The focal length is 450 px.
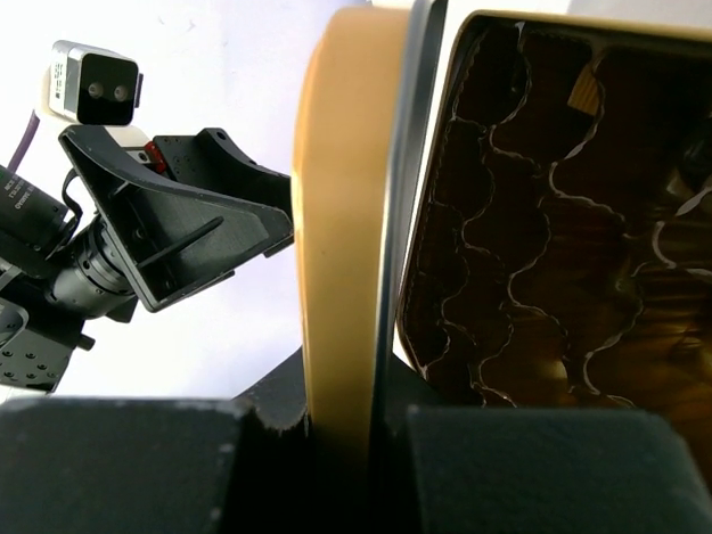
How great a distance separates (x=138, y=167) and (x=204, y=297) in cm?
59.0

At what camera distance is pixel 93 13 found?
1.686ft

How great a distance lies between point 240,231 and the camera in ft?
0.71

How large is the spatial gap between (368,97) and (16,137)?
68.9cm

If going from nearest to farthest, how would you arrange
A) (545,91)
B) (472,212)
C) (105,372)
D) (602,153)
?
(602,153) < (545,91) < (472,212) < (105,372)

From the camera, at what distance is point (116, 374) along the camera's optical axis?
31.77 inches

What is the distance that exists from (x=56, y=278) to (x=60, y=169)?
1.251 feet

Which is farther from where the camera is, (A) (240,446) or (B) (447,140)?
(B) (447,140)

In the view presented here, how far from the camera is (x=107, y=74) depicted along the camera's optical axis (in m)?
0.26

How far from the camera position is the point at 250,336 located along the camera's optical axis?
855mm

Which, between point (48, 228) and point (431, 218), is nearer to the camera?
point (431, 218)

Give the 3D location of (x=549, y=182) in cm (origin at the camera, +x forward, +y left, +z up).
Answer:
(15.5, -6.8, 2.9)

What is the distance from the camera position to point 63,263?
294 millimetres

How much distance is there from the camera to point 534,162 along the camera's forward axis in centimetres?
17.2

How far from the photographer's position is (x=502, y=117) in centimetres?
18.7

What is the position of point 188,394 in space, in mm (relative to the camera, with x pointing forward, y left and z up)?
(884, 334, -254)

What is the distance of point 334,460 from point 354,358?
19 mm

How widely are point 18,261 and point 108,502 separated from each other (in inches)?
12.14

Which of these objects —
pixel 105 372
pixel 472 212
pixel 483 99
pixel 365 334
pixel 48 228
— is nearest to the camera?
pixel 365 334

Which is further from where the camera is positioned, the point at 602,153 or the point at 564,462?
the point at 602,153

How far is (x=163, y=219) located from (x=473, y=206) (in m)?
0.16

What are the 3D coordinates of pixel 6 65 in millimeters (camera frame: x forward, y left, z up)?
(524, 416, 240)

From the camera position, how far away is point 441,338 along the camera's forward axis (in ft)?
0.81
